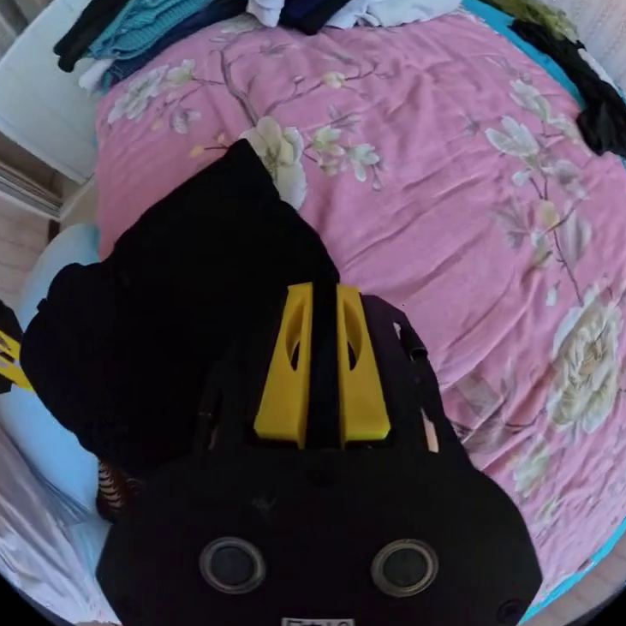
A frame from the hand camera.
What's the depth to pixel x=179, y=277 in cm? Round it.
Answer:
About 15 centimetres.
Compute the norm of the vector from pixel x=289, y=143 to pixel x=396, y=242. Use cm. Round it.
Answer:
About 11 centimetres.
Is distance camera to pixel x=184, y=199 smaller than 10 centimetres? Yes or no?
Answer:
No.
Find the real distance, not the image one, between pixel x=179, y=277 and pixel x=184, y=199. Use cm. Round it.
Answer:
About 6 centimetres.
